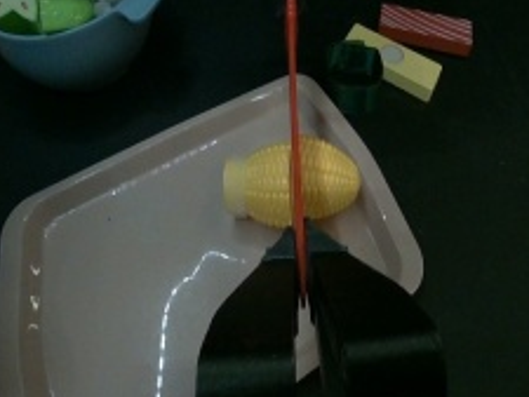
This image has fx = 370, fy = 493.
Q: If this photo were rotated 180 degrees, would the red striped block near (403, 24) end up left of centre?
A: yes
Q: In a horizontally flipped, selfie-style version of this photo, is the pale pink tray near (114, 276) on the left or right?
A: right
